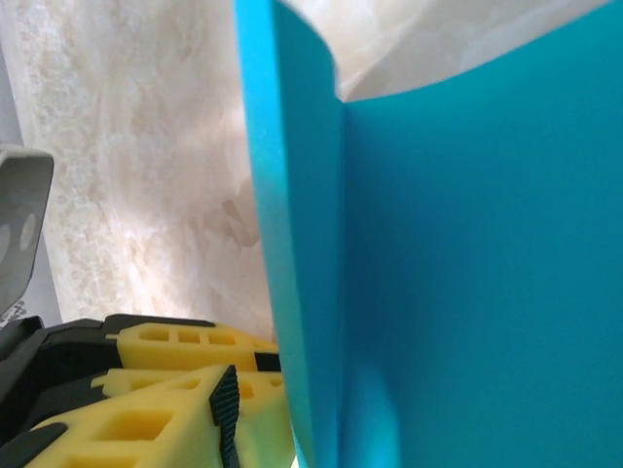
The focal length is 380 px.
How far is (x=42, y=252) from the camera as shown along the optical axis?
0.56 metres

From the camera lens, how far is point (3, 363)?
0.355 ft

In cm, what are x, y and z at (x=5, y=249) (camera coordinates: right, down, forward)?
(-7.5, 0.3, 9.3)

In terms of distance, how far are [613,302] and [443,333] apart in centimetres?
3.5

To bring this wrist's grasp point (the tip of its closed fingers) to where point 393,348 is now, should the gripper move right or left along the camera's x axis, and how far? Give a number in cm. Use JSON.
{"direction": "right", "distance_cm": 2.1}

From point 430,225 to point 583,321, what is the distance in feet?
0.12

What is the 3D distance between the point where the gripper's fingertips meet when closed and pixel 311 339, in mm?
10

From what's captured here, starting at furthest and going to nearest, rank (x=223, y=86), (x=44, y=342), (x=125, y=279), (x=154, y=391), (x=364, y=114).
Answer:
(x=125, y=279), (x=223, y=86), (x=44, y=342), (x=364, y=114), (x=154, y=391)

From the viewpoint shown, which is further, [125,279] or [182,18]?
[125,279]

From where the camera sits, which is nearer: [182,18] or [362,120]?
[362,120]

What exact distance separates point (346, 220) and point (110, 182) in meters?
0.23

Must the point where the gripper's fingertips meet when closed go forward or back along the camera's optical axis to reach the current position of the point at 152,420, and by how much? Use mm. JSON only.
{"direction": "back", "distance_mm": 23}

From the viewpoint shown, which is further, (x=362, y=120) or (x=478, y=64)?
(x=362, y=120)

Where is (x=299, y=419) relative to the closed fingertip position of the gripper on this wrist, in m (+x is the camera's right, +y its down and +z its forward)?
(-0.004, 0.013, 0.009)

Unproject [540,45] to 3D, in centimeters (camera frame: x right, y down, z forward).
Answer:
(4.2, -3.6, 7.0)

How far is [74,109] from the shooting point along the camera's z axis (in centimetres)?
30.5

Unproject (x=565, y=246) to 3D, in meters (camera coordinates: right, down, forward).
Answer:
(0.047, 0.001, 0.071)

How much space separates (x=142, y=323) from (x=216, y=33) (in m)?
0.11

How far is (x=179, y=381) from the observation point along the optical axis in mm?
80

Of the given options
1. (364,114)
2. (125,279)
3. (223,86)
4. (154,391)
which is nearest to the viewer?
(154,391)

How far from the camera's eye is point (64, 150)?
35.1cm

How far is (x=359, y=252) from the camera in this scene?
4.20 inches

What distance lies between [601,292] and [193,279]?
173 millimetres

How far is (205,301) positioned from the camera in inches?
7.56

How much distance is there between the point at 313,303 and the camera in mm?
96

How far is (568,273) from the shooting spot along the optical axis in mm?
71
